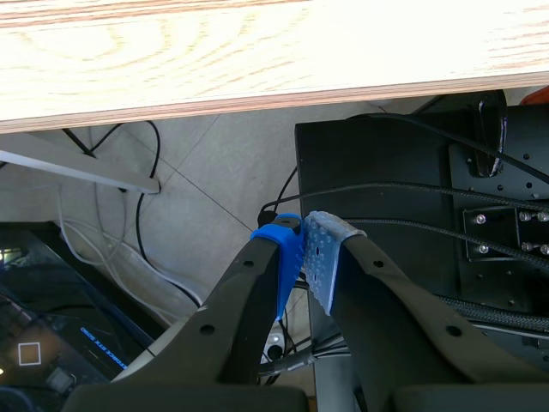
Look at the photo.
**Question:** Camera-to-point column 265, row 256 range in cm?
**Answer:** 9.4

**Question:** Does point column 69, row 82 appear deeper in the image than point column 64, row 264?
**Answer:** No.

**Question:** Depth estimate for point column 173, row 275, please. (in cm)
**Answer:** 86.1

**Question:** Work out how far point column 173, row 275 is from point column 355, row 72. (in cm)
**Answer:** 81.3

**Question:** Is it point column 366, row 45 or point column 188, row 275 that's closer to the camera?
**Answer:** point column 366, row 45

